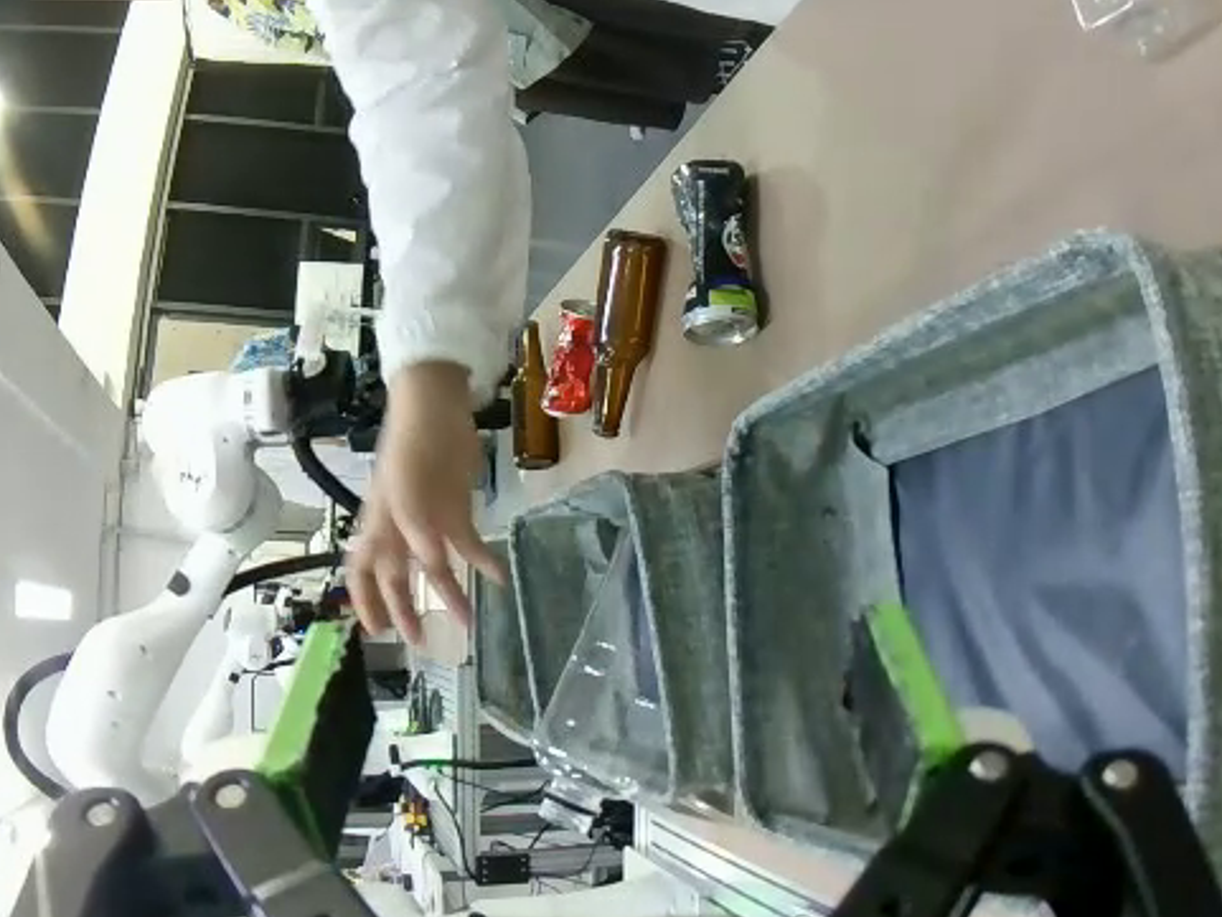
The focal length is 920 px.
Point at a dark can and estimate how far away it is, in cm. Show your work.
Pixel: (720, 250)
Edges: (712, 162), (726, 344)
Size in the image = sqrt((726 - 712)^2 + (344 - 162)^2) = 183 px
Actual size ≈ 13.1 cm
Depth = focal length * actual size / size in the image = 920 * 13.1 / 183 = 65.9 cm
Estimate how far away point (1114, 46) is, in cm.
33.2
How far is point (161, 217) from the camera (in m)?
5.254
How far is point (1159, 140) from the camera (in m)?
0.312
